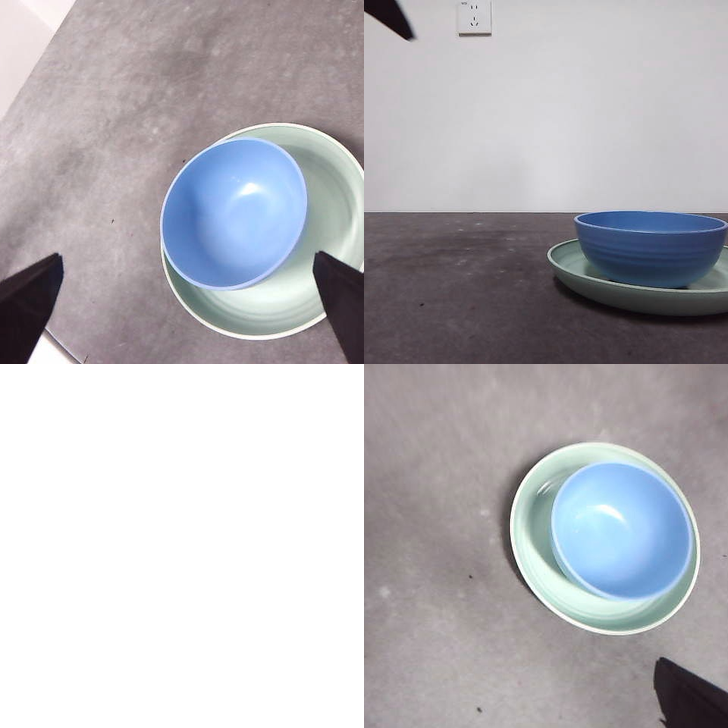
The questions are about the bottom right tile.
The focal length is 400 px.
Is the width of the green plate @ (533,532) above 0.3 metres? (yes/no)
no
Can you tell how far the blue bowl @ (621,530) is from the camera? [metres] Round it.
approximately 0.43 metres
